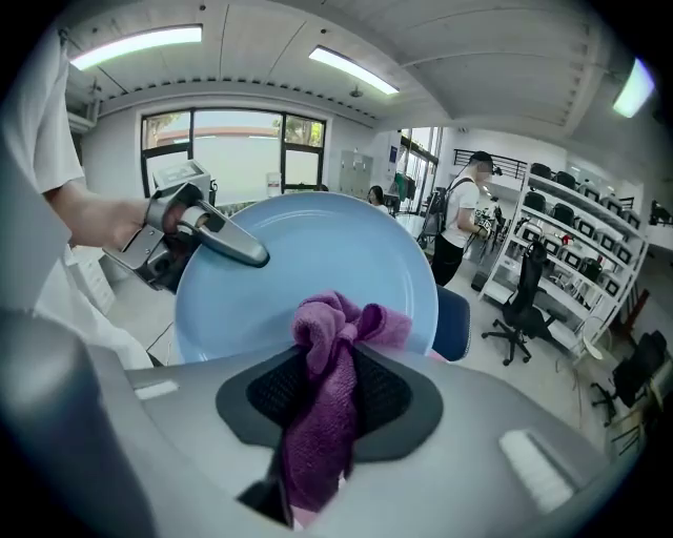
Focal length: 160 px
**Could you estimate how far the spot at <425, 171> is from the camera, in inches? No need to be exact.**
213 in

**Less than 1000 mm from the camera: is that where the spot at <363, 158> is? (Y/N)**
N

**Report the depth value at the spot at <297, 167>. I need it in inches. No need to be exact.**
126 in

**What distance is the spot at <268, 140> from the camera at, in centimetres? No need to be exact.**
260 cm

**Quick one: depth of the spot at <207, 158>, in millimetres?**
2148 mm

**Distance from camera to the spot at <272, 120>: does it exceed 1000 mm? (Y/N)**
Y

